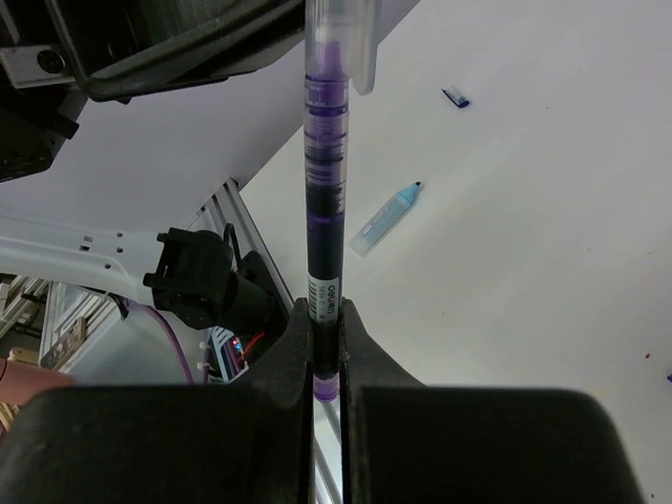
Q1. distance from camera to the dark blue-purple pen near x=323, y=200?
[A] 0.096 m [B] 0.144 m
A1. A

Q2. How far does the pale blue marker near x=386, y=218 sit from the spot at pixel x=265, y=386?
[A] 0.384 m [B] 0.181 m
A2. A

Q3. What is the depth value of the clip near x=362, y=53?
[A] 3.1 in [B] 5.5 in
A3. A

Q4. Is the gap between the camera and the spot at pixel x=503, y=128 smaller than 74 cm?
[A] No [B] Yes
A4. B

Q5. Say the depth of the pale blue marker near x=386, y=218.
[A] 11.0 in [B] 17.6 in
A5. B

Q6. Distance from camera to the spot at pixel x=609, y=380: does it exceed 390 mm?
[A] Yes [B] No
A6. B

